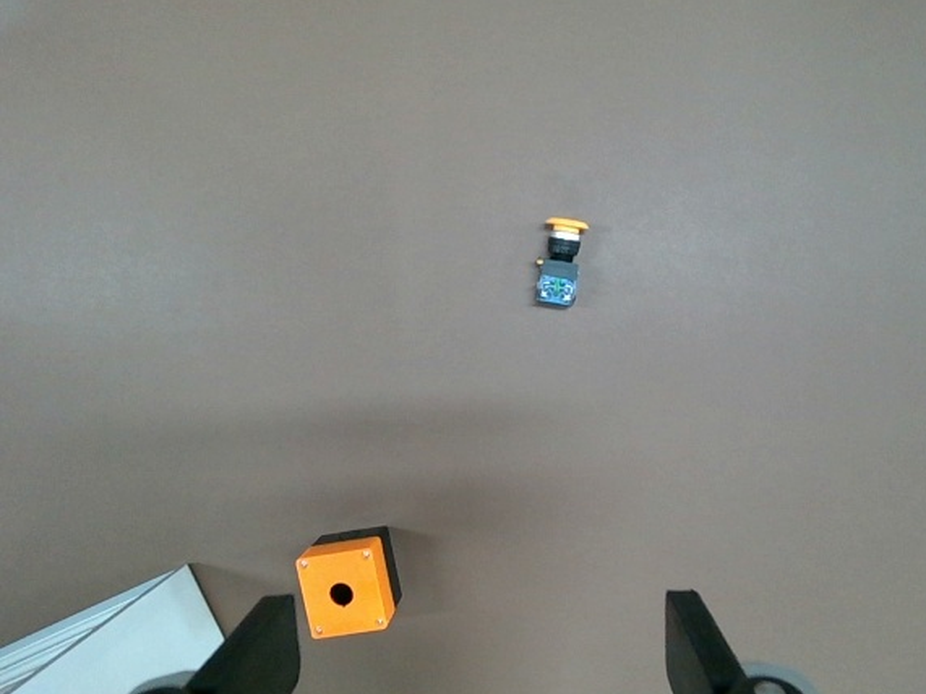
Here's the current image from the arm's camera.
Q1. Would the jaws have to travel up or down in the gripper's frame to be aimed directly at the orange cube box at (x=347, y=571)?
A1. down

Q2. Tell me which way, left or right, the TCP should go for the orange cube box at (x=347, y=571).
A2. left

